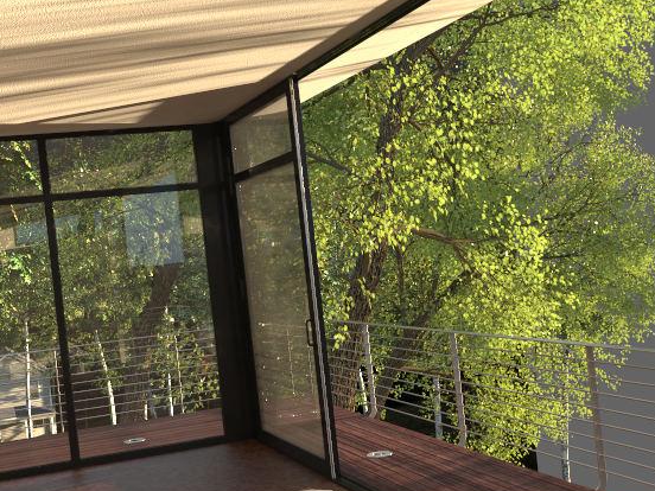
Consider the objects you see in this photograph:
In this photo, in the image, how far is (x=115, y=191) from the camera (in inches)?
313

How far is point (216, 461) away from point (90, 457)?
105 centimetres

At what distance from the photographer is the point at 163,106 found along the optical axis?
629 centimetres

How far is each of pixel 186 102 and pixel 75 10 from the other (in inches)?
126

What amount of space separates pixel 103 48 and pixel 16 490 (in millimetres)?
4242

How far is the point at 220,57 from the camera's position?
4.94 meters

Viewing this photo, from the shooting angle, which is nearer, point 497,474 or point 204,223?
point 497,474

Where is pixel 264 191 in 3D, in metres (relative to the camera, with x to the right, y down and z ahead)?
(-0.44, -0.37, 7.22)

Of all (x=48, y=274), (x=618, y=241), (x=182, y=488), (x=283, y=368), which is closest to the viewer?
(x=182, y=488)

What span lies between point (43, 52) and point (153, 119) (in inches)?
124

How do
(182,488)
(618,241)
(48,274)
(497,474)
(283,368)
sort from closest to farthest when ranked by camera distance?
(497,474) < (182,488) < (283,368) < (48,274) < (618,241)

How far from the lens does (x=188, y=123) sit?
799 centimetres

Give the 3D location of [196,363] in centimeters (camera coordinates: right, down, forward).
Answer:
(-101, 91, 810)

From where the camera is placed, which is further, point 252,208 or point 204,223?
point 204,223

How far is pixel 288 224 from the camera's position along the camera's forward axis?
6.75 metres

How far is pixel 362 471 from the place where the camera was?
21.5ft

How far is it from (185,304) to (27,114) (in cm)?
312

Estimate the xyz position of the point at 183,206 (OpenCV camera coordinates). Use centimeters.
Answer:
(-111, -30, 811)

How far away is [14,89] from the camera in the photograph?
4.37 meters

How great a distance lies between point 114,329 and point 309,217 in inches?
85.8

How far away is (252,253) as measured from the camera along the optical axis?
7683 millimetres

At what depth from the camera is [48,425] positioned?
773 cm
